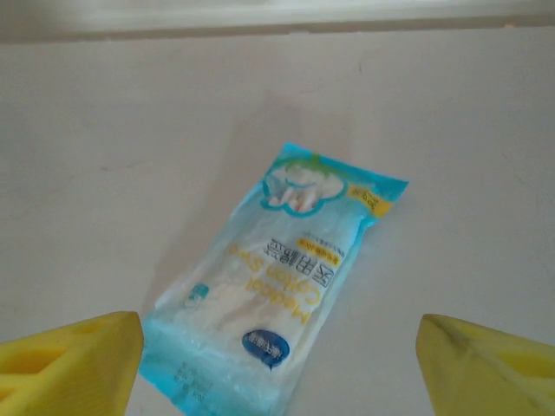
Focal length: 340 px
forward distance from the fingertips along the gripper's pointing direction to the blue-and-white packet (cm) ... 8.3
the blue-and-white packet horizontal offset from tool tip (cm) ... right 0.4
